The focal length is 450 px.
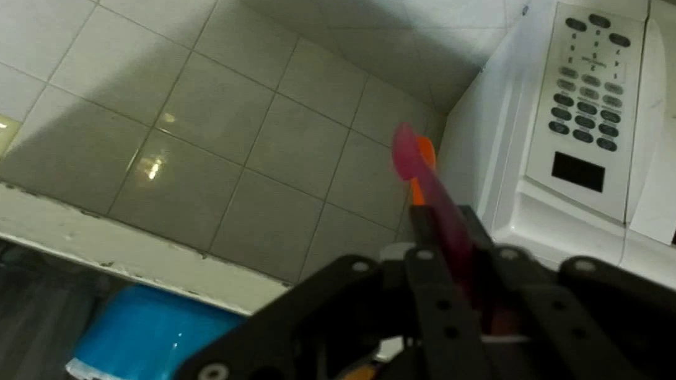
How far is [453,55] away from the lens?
551mm

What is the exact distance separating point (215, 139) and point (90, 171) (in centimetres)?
13.4

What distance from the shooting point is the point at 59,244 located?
0.697ft

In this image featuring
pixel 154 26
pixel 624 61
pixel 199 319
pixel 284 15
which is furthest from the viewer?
pixel 284 15

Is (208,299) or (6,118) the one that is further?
(6,118)

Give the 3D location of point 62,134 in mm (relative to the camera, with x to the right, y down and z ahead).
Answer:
(-288, -58, 490)

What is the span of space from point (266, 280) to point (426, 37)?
400 mm

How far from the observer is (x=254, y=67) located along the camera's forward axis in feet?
1.90

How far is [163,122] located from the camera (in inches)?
20.71

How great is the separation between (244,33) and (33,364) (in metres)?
0.42

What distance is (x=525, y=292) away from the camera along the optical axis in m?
0.10

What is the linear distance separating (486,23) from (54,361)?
1.601 ft

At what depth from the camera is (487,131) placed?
1.358ft

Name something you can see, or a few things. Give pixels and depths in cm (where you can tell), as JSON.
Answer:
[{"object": "pink spoon", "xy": [436, 190], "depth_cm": 16.8}, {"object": "orange utensil", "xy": [426, 149]}, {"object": "blue bowl", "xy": [155, 335], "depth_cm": 26.2}]

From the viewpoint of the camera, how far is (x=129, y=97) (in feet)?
1.70

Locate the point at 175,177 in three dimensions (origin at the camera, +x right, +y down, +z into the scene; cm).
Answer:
(-18.2, -1.4, 51.9)

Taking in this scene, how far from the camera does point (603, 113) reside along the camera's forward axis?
32.4cm

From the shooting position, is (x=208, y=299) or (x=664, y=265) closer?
(x=208, y=299)
